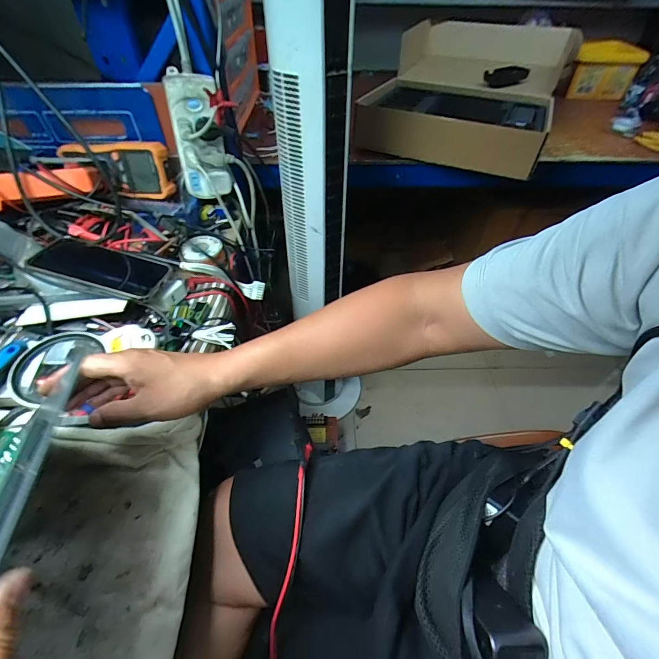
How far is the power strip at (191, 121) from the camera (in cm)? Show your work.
Edge pixels: (185, 73), (212, 199)
True size ~ 20.1 cm
Size in pixels = sqrt((212 - 185)**2 + (199 - 73)**2) = 129 px
Focal length ~ 360 px
Distance from the camera = focal length * true size / size in pixels = 360 * 20.1 / 129 = 56.1 cm
